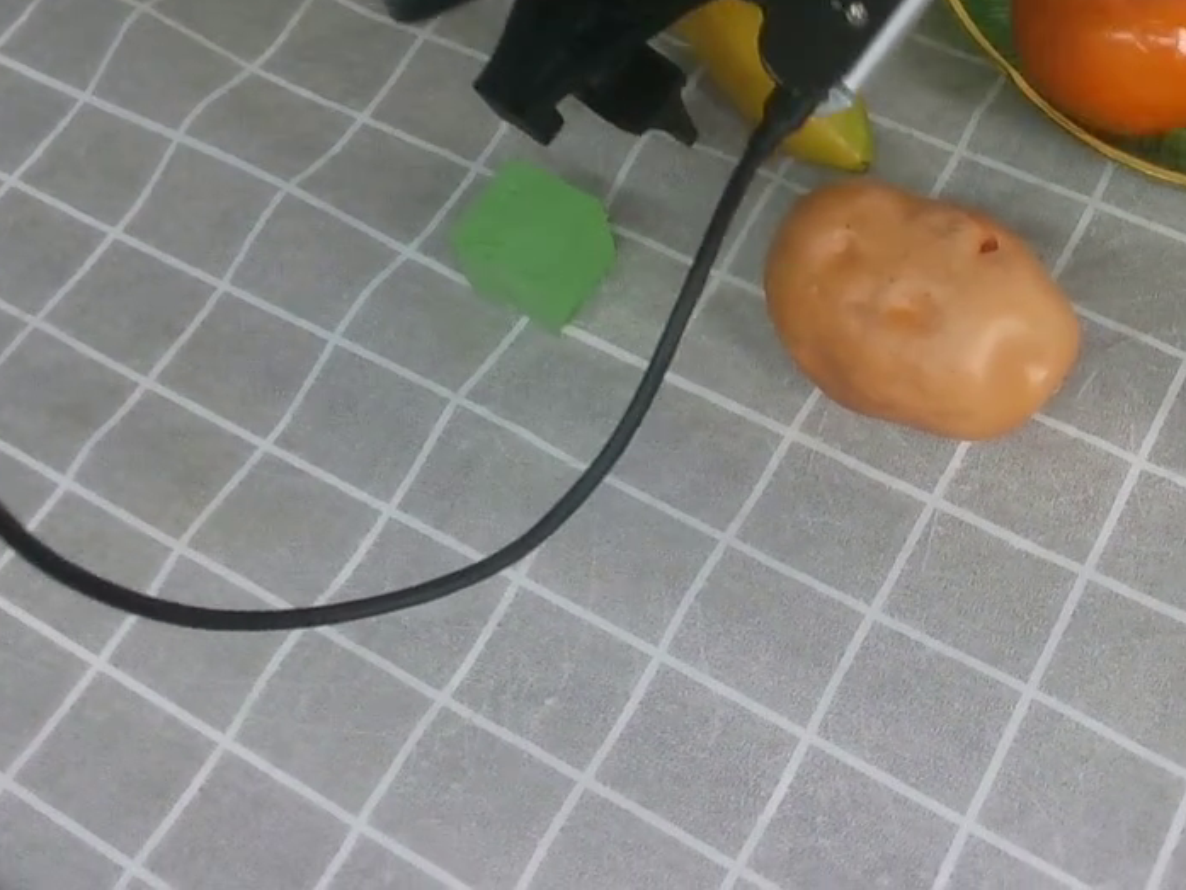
To centre the potato in the photo, should the potato be slid left or right, as seen from the camera?
Answer:
Left.
To centre the potato by extending the frame, which side should I extend, left or right?
Answer:
Right.
